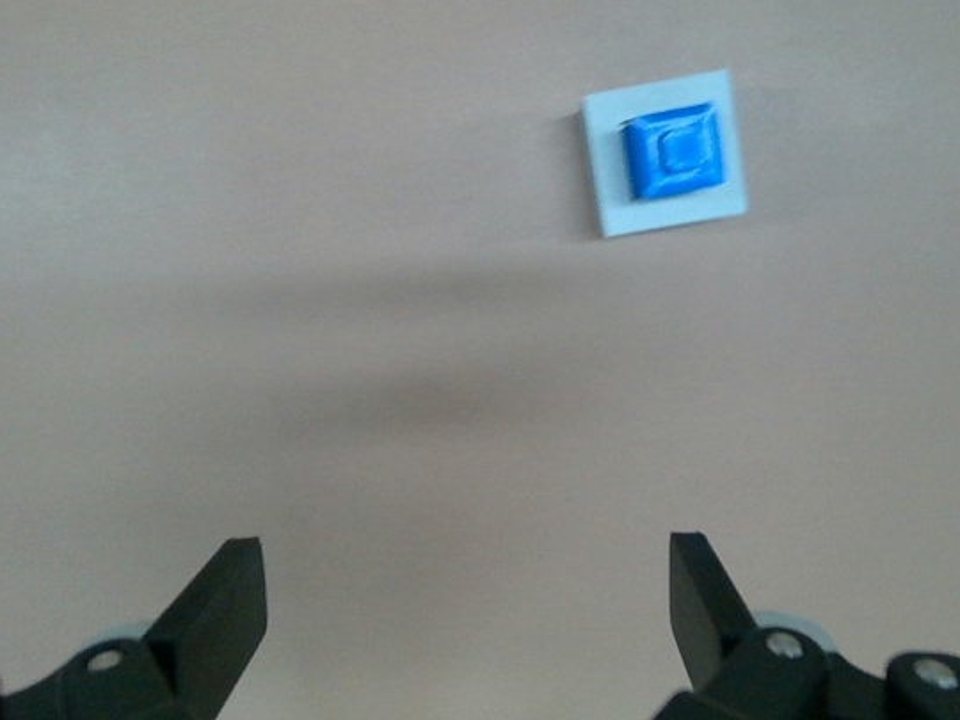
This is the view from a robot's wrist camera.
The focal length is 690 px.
Figure out whether the small bright-blue plastic block near <664, 155> lies left or right of the hand. Tell me briefly.
Hmm, right.
how far do I still have to push forward to be even with the small bright-blue plastic block near <664, 155>
Answer in a sentence.
It's 274 millimetres.
